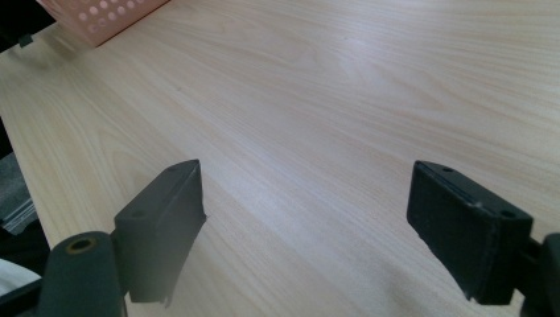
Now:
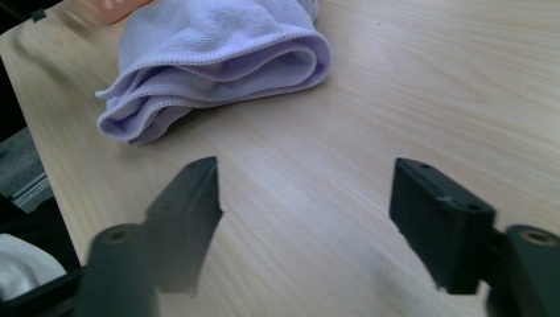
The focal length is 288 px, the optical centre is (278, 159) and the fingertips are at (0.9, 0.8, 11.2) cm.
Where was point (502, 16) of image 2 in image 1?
[455, 28]
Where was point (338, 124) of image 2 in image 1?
[306, 135]
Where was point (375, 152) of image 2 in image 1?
[340, 161]
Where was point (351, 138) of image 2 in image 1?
[319, 147]
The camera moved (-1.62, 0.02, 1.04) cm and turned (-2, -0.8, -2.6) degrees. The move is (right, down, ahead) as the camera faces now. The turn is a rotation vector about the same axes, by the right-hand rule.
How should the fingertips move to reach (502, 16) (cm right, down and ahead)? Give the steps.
Match in image 1: (455, 28)
Lens distortion: small
With the camera's turn undone = (455, 28) rotated by (2, 0.8, 2.6) degrees = (470, 23)
Shift in x = 470 - 502 = -32 px
Pixels from centre = 470 - 278 = 192 px
Depth = (focal length * move right - pixels from centre * move ahead) / shift = (288 * (-1.62) - 192 * 1.04) / (-32) = (-466.56 - 199.68) / (-32) = -666.24 / (-32) = 20.8 cm
Right of the camera ~ 16.4 cm
Down from the camera ~ -10.4 cm
From the fingertips = (right, down, depth) - fingertips = (16.4, -10.4, 20.8) - (0.9, 0.8, 11.2) = (15.5, -11.2, 9.6) cm
Would closing now pinch that exact spot? no
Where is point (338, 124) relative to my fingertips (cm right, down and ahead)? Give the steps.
Match in image 1: (306, 135)
Lens distortion: small
With the camera's turn undone = (306, 135) rotated by (2, 0.8, 2.6) degrees = (311, 126)
Shift in x = 311 - 338 = -27 px
Pixels from centre = 311 - 278 = 33 px
Depth = (focal length * move right - pixels from centre * move ahead) / shift = (288 * (-1.62) - 33 * 1.04) / (-27) = (-466.56 - 34.32) / (-27) = -500.88 / (-27) = 18.6 cm
Right of the camera = (x - centre x) * depth / focal length = (338 - 278) * 18.6 / 288 = 3.9 cm
Down from the camera = (y - centre y) * depth / focal length = (124 - 159) * 18.6 / 288 = -2.3 cm
From the fingertips = (right, down, depth) - fingertips = (3.9, -2.3, 18.6) - (0.9, 0.8, 11.2) = (3.0, -3.1, 7.4) cm
Would closing now pinch that exact spot? no
